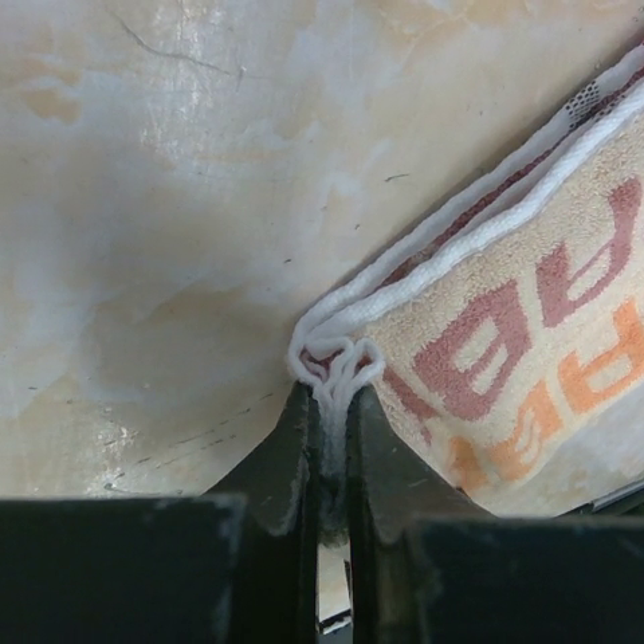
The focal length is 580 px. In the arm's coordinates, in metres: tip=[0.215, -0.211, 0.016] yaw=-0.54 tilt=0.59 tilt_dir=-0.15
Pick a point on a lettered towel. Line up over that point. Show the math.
Lettered towel: at (621, 244)
Going straight down, the gripper lands at: (316, 373)
Offset right in the image ≈ 0.095 m
Offset up in the image ≈ 0.019 m
Image right, in the arm's axes = (cos(yaw), sin(yaw)) = (cos(-0.54), sin(-0.54)) = (0.858, -0.514)
Image up, in the arm's axes = (-sin(yaw), cos(yaw)) = (0.514, 0.858)
Move = offset right · image right + offset up · image up = 0.095 · (0.858, -0.514) + 0.019 · (0.514, 0.858) = (0.091, -0.033) m
Goal = tip + move = (0.215, -0.211) + (0.091, -0.033) = (0.306, -0.244) m
Distance to move = √(0.091² + (-0.033)²) = 0.097 m
Lined up before the move (within 0.02 m)? 0.097 ≥ 0.02, so no
